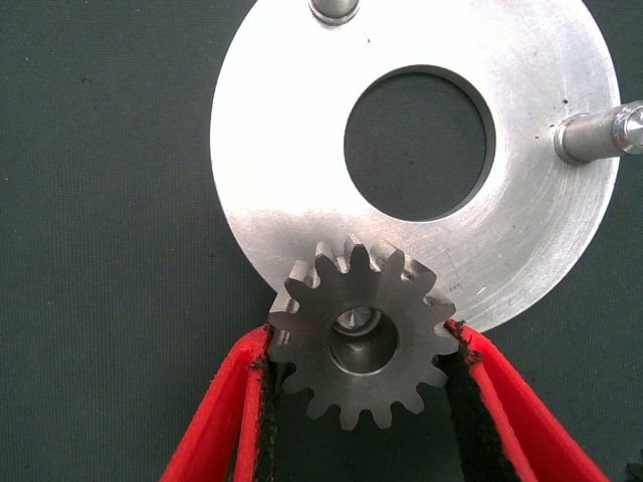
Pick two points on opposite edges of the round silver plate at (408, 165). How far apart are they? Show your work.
Actual size ≈ 13.4 cm
Edges: (213, 165), (617, 165)
Apparent size = 617 − 213 = 404 px
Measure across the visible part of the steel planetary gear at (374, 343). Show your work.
Actual size ≈ 4.2 cm
Edges: (280, 292), (445, 382)
Apparent size = √((445 − 280)² + (382 − 292)²) = 188 px
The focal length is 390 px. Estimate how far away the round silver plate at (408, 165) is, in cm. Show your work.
Depth = focal length × actual size / apparent size = 390 × 13.4 / 404 = 12.9 cm
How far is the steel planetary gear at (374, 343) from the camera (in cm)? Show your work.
Depth = focal length × actual size / apparent size = 390 × 4.2 / 188 = 8.7 cm
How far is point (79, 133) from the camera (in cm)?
12.9
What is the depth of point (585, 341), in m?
0.14
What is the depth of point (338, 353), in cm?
8.6
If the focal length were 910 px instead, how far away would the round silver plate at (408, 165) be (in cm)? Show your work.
Depth = focal length × actual size / apparent size = 910 × 13.4 / 404 = 30.2 cm
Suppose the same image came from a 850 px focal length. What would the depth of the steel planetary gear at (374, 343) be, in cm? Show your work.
Depth = focal length × actual size / apparent size = 850 × 4.2 / 188 = 19.0 cm
